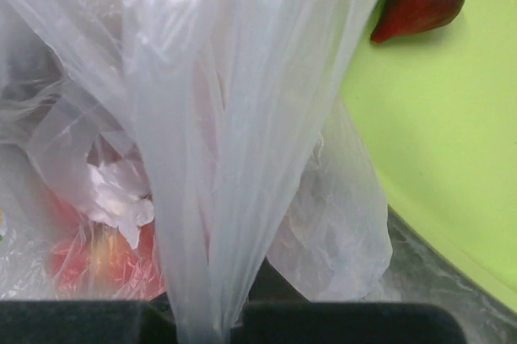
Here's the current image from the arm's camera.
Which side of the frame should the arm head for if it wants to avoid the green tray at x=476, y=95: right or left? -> left
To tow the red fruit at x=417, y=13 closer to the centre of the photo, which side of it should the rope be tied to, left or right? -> left
